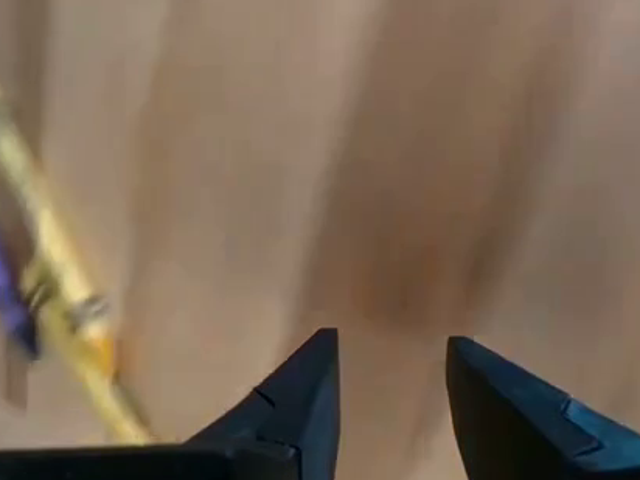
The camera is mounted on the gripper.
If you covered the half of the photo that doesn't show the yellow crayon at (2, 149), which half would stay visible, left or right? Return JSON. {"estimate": "left"}
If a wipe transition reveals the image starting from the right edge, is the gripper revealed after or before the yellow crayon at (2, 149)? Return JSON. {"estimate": "before"}
